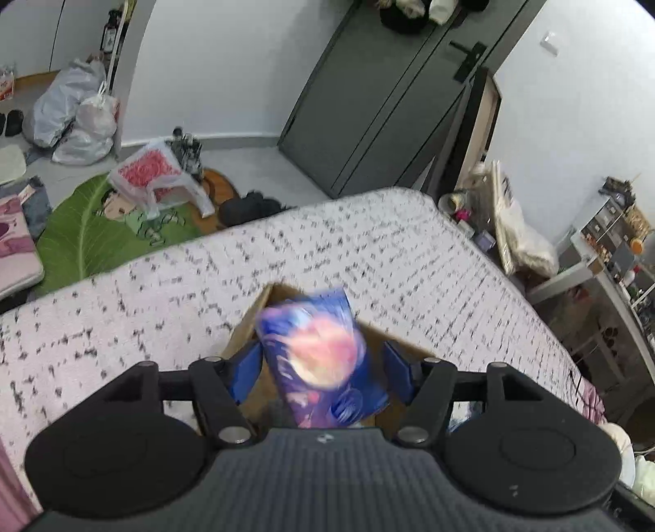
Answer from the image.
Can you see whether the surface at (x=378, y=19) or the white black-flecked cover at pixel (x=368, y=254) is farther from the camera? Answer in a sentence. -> Comparing how far the surface at (x=378, y=19) and the white black-flecked cover at pixel (x=368, y=254) are from the camera, the farther is the surface at (x=378, y=19).
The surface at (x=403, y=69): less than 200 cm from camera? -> yes
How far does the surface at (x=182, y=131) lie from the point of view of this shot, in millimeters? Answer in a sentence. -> From where the picture was taken, the surface at (x=182, y=131) is about 1104 mm away.
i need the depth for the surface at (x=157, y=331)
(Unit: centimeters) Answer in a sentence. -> The surface at (x=157, y=331) appears at a camera distance of 23.2 cm.
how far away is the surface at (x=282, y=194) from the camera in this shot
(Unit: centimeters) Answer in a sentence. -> From where the picture was taken, the surface at (x=282, y=194) is about 135.6 cm away.
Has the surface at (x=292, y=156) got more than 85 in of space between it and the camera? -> no
